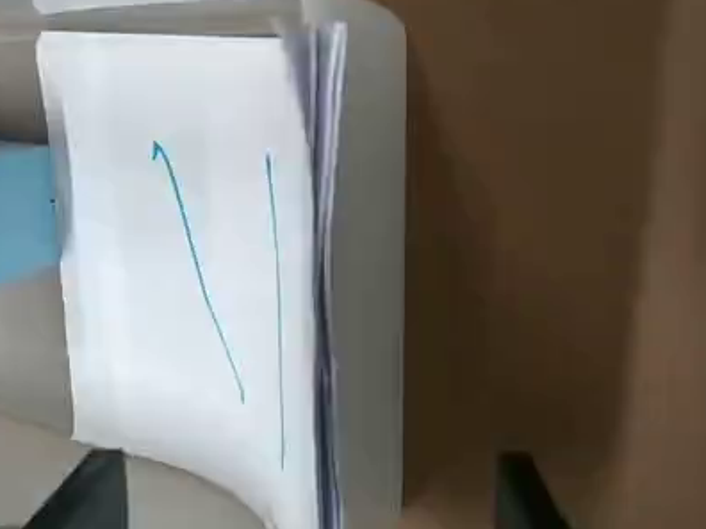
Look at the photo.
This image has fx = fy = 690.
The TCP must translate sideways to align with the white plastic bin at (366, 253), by 1.2 cm right.
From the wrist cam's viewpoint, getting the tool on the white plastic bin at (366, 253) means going up.
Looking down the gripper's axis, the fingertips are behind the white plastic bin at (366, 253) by 7.7 cm.
